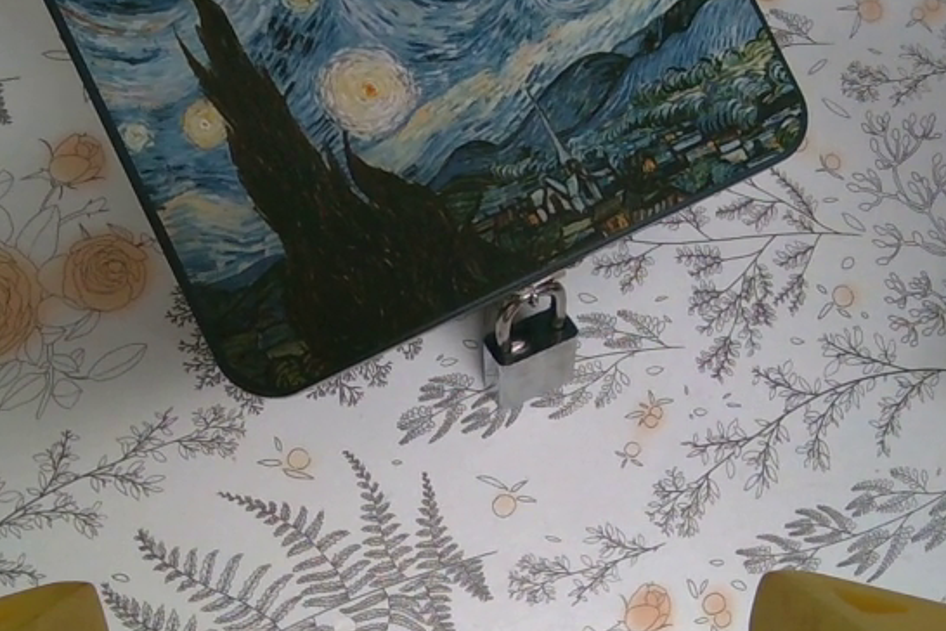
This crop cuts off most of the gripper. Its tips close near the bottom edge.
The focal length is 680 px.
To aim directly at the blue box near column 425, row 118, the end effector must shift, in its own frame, up.
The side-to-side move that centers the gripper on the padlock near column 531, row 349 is 3 centimetres right.
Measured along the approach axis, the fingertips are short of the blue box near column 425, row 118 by 11 centimetres.
